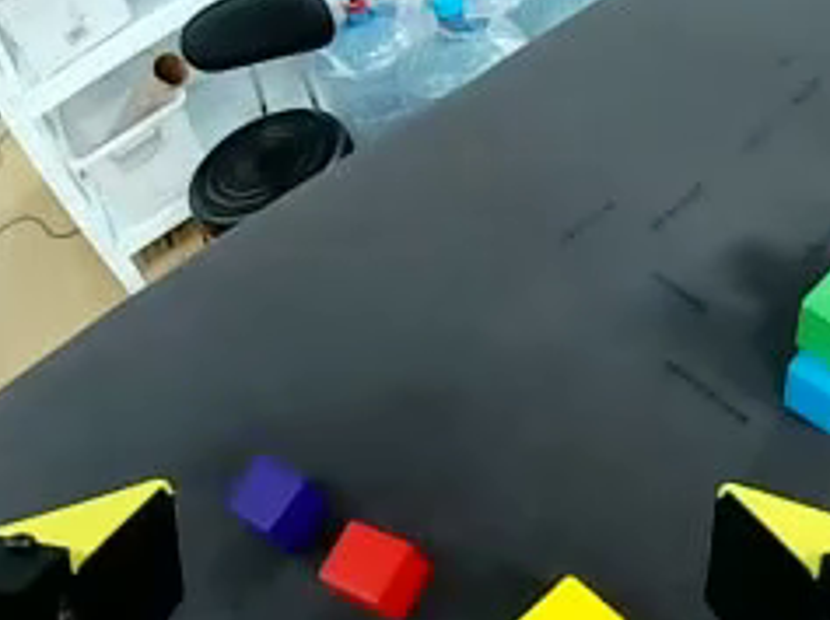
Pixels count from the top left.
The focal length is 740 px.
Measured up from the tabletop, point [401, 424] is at 0cm.
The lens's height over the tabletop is 30cm.
